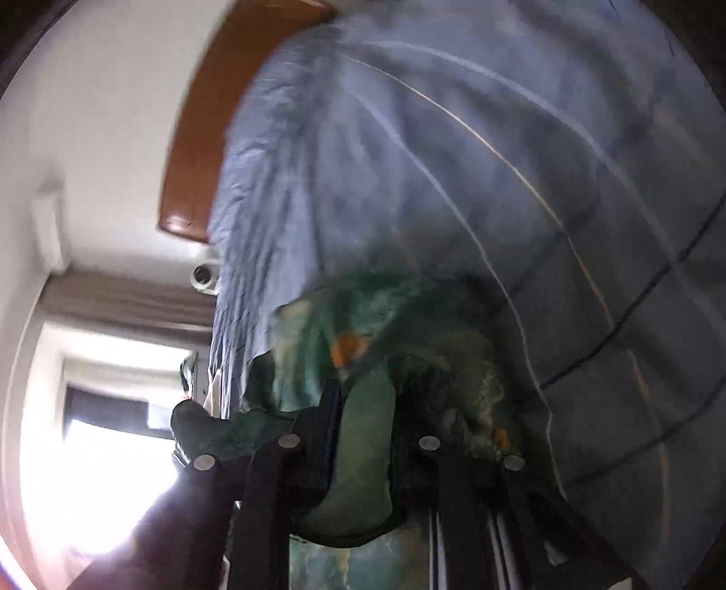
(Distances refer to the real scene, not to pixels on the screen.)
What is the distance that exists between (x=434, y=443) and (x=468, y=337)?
0.180 feet

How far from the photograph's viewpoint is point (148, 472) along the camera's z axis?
1.890 meters

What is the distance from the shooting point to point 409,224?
19.6 centimetres

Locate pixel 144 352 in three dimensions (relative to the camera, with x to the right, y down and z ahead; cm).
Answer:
(-195.1, 36.0, 198.2)

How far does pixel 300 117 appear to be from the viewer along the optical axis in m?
0.666

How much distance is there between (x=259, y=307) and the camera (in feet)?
1.741

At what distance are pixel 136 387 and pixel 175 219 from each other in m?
1.850

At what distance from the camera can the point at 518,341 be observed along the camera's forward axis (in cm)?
11.4

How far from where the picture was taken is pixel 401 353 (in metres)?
0.110

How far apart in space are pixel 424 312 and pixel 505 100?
0.502ft

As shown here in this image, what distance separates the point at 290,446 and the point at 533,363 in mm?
104

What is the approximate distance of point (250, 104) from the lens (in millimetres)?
958

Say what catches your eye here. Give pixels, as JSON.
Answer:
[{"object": "bright window", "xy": [105, 454]}, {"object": "jacket", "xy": [376, 344]}]

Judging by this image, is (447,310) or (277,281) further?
(277,281)

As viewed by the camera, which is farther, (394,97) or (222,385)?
(222,385)

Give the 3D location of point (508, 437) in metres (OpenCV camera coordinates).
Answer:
(0.061, 0.050, 0.093)

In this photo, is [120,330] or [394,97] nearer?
[394,97]

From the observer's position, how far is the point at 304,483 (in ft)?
0.214
